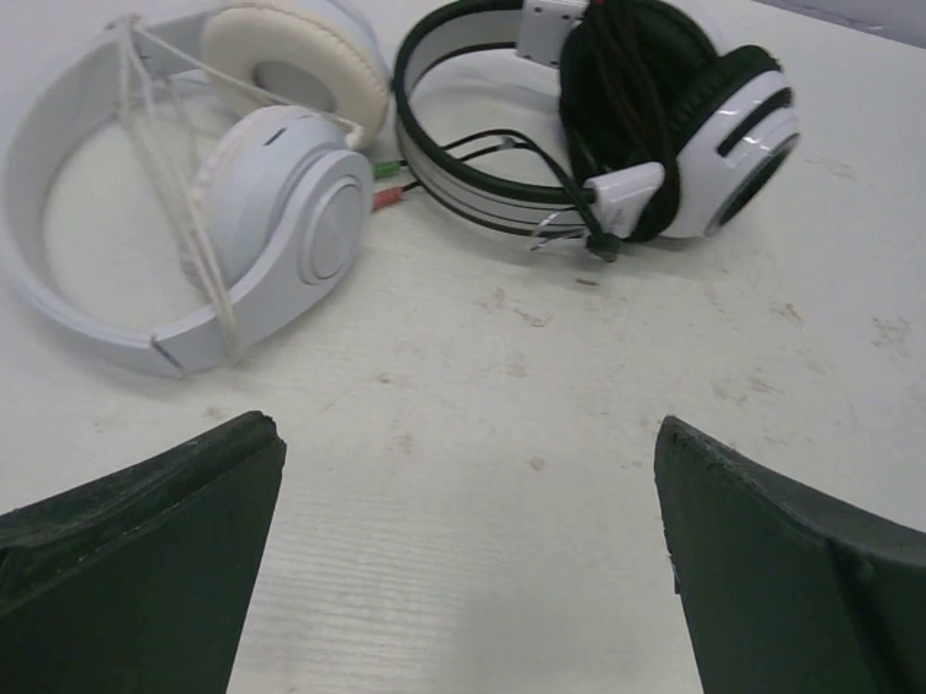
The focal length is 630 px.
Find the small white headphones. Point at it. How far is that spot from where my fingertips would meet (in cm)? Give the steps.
Where the fingertips would meet: at (462, 426), depth ≈ 14.9 cm
Small white headphones: at (277, 198), depth ≈ 22.7 cm
Forward = object depth - fingertip depth = 22.7 - 14.9 = 7.8 cm
Right of the fingertips ≈ -7.0 cm
Down from the fingertips ≈ -7.4 cm
Total distance = √(forward² + right² + down²) = √(7.8² + (-7.0)² + (-7.4)²) = 12.8 cm
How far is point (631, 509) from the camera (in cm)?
27.4
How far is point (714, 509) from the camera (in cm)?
10.7
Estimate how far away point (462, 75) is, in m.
0.401
